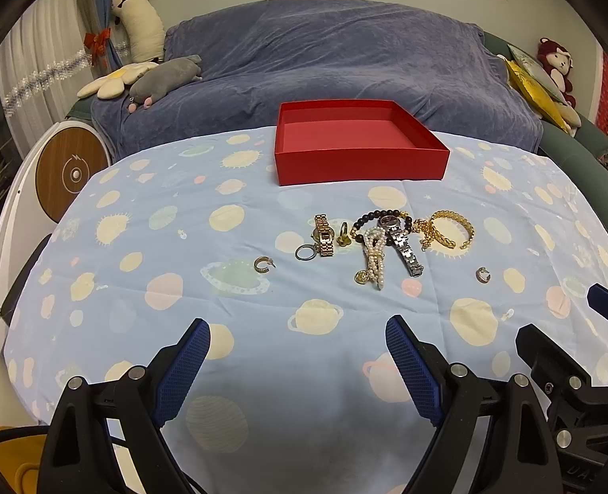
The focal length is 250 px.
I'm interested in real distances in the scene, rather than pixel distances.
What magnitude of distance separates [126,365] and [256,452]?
140mm

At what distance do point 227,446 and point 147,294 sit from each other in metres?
0.168

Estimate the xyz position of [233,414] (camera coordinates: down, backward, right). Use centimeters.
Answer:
(12.0, -14.2, -5.0)

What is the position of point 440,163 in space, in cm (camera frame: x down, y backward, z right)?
(-11.8, -29.0, 19.0)

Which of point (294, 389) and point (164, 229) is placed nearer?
point (294, 389)

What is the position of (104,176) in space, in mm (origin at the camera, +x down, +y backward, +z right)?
(-156, -386, -427)

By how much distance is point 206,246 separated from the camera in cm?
25.4

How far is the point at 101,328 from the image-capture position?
18.6cm

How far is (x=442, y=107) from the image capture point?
747 mm

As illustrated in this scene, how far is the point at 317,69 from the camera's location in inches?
35.68

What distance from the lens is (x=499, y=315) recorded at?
0.174 metres

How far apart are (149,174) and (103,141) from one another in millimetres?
877

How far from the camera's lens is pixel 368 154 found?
0.920 ft

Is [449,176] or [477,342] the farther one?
[449,176]

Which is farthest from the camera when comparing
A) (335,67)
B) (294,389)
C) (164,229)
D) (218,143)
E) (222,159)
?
(335,67)

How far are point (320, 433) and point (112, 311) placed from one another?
0.236 meters

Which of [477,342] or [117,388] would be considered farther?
[477,342]

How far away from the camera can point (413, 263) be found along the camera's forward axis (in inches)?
8.59

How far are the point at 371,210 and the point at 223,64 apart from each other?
1.347 m

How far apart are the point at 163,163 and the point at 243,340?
401mm

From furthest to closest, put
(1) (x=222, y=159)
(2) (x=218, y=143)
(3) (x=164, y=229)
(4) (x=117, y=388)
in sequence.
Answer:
(2) (x=218, y=143)
(1) (x=222, y=159)
(3) (x=164, y=229)
(4) (x=117, y=388)

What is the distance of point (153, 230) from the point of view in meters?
0.280

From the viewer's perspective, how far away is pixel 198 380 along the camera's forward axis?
0.160m
